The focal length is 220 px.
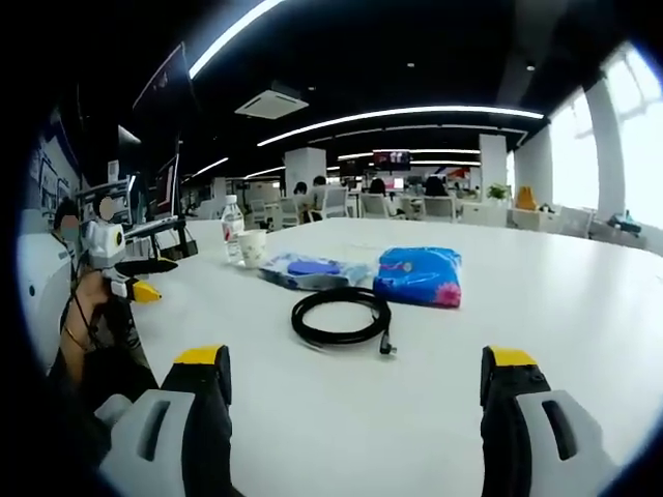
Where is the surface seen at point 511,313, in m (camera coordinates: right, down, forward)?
(0.227, 0.086, 0.241)

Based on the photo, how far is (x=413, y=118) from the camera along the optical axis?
4074mm

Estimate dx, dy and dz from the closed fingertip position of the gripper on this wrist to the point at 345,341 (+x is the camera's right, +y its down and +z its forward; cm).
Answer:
(-1.7, 3.9, 9.3)

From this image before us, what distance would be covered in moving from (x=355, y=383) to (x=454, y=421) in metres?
0.093

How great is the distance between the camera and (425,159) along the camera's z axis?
4.903 metres

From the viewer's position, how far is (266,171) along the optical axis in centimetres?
501.9

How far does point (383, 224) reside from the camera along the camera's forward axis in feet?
3.281

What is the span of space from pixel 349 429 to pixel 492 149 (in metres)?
5.786

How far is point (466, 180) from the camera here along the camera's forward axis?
466.9 centimetres

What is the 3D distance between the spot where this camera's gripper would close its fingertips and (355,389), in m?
0.073

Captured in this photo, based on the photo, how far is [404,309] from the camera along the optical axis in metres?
0.291

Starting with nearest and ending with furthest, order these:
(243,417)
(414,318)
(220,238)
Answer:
(243,417) → (414,318) → (220,238)

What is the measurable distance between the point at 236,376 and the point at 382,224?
0.907 m

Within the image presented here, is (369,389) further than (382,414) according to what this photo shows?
Yes

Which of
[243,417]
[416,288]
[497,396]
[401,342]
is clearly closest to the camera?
[497,396]

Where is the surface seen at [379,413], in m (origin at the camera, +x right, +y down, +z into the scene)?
(0.022, 0.126, 0.137)

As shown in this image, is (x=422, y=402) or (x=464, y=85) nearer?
(x=422, y=402)

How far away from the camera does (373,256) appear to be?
0.532 meters

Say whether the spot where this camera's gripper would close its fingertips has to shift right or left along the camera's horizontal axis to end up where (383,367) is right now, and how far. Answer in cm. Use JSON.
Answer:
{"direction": "right", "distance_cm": 2.0}

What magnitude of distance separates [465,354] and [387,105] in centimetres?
449.5

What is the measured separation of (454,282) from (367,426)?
22.1 cm

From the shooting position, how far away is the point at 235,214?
0.490 m

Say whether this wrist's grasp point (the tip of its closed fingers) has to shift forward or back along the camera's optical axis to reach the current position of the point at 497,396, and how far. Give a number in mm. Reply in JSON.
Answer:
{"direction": "back", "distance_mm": 64}

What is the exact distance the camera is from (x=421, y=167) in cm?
494.0

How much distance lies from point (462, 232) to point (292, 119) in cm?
449.1

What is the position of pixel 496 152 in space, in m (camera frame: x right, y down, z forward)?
(3.503, -2.400, 4.012)

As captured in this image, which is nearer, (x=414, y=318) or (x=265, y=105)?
(x=414, y=318)
